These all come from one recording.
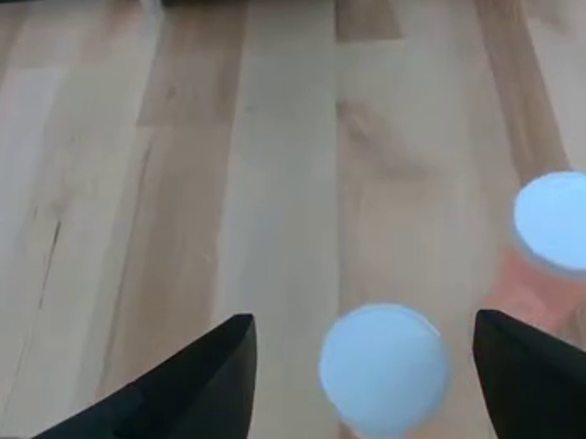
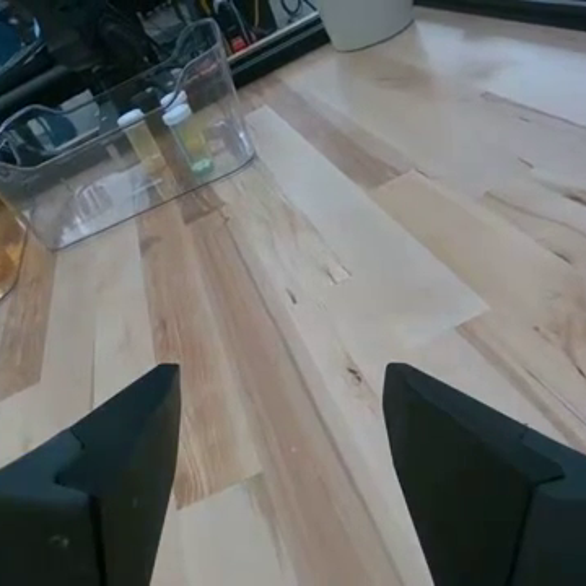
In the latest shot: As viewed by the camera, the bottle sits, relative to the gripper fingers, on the left.
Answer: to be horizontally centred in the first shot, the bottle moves left.
